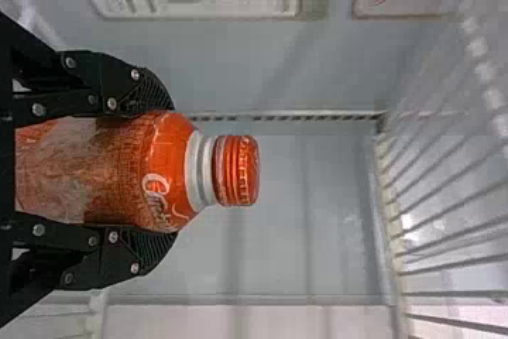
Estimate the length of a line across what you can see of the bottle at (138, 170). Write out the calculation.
Actual size: about 5.3 cm
Opposite edges: (138, 116), (138, 226)
Size in pixels = 226 - 116 = 110 px
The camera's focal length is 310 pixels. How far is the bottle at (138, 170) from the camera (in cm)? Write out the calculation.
Distance from the camera = focal length * actual size / size in pixels = 310 * 5.3 / 110 = 14.9 cm
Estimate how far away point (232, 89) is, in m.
0.295
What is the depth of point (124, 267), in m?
0.138
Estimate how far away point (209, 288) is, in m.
0.310
